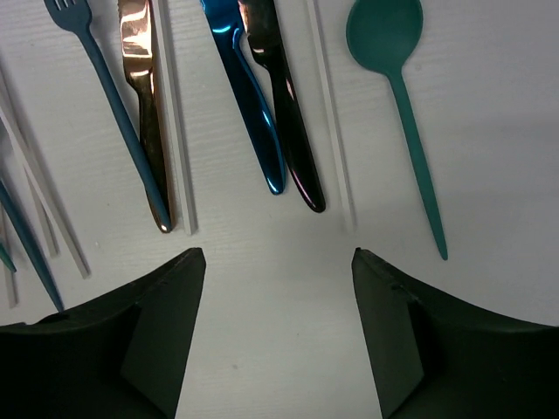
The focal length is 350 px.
Using depth, how far is the spot at pixel (422, 161) from the spot at pixel (83, 199), in cm? No need to be exact. Digits only.
23
Tell me if the spot at pixel (455, 320) is farther away than the spot at pixel (422, 161). Write 1 for yes and 0 for no.
0
If I'm looking through this camera, how far away is the spot at pixel (445, 332), in cm? No need to be exact. Digits only.
6
Could you estimate how far the spot at pixel (393, 305) is from the camera, in cm? No need to be exact. Digits only.
9
Length of the straight line joining the spot at pixel (455, 320) and the spot at pixel (400, 223), in cm? No need to be exact. Digits only.
17
